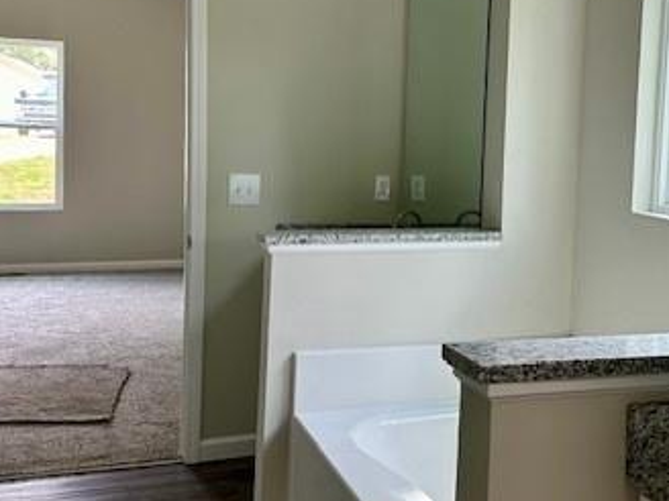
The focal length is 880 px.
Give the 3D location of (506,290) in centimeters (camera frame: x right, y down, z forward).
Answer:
(62, 14, 312)

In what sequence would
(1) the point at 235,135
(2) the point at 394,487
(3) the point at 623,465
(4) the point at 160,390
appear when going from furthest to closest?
(4) the point at 160,390, (1) the point at 235,135, (2) the point at 394,487, (3) the point at 623,465

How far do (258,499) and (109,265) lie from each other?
5.61 meters

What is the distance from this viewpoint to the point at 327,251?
2808 mm

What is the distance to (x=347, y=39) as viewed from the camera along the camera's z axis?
3838mm

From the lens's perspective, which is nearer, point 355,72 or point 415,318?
point 415,318

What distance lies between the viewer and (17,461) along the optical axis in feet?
12.4

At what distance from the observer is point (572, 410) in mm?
1401

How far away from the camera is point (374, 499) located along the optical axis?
2269 millimetres

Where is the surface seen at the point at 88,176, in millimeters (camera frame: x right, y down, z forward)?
(-2160, -669, 8074)

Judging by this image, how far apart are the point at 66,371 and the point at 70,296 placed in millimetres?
2132

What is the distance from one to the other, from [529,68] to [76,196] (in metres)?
5.82

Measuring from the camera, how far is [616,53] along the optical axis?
291 centimetres

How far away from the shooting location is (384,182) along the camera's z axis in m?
3.98

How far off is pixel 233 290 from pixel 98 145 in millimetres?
4689

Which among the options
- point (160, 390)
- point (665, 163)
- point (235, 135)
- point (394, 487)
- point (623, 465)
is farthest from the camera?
point (160, 390)

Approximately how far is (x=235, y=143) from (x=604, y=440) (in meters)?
2.60

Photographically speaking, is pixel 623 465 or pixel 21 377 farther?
pixel 21 377

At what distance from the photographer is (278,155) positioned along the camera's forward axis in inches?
150

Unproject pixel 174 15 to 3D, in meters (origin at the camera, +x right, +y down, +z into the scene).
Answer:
(-1.43, -2.13, 8.04)

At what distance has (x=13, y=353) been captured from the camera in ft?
17.8

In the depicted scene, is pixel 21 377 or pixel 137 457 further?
pixel 21 377

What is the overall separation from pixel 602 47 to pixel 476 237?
0.80 m
